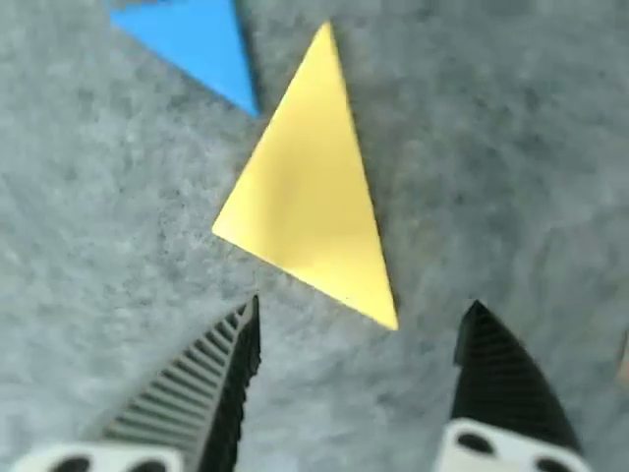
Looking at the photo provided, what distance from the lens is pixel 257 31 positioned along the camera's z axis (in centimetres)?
11.9

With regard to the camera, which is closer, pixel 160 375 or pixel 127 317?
pixel 160 375

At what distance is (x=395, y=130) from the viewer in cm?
12.6

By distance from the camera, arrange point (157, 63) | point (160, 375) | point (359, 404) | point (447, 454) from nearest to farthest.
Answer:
point (447, 454) → point (160, 375) → point (157, 63) → point (359, 404)

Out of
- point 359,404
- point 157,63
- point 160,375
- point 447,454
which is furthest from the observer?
point 359,404

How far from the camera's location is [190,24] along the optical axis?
0.11m

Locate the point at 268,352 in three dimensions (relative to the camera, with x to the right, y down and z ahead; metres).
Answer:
(-0.014, 0.038, 0.147)

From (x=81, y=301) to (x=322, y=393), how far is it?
84 mm

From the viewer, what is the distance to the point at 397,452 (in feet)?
0.52

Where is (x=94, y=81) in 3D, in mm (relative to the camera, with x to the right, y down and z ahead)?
(-60, -43, 123)

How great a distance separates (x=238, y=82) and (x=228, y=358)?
0.07m

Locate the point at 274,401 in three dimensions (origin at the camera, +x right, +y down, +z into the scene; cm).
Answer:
(-1.3, 5.6, 15.3)

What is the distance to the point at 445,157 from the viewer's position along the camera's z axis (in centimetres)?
12.9

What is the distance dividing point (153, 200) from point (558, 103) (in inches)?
4.69

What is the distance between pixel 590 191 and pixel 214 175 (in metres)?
0.11

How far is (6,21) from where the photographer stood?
0.12 metres

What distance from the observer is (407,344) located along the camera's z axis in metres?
0.15

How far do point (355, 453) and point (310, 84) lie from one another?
12.5 centimetres

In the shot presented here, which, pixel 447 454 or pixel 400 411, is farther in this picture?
pixel 400 411

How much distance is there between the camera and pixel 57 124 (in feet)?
0.41

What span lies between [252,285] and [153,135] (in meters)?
0.05

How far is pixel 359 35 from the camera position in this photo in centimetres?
11.9
